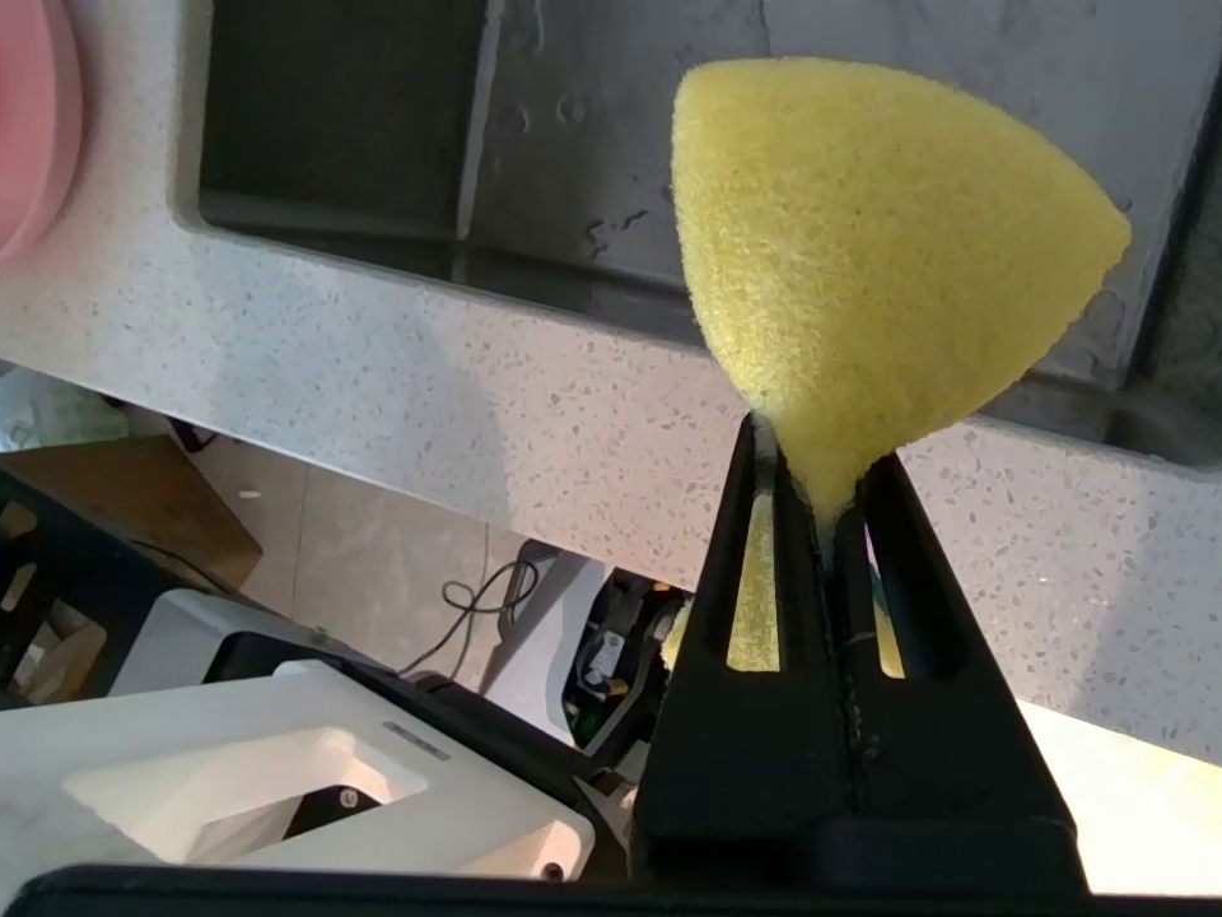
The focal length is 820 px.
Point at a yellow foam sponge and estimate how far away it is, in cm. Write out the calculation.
Location: (901, 237)
Opposite edges: (734, 61), (992, 397)
Apparent size = sqrt((992 - 734)**2 + (397 - 61)**2) = 424 px
Actual size ~ 5.7 cm
Distance = focal length * actual size / apparent size = 820 * 5.7 / 424 = 11.0 cm
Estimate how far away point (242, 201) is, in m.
0.462
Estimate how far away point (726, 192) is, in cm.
10.5
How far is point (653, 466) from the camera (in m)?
0.355
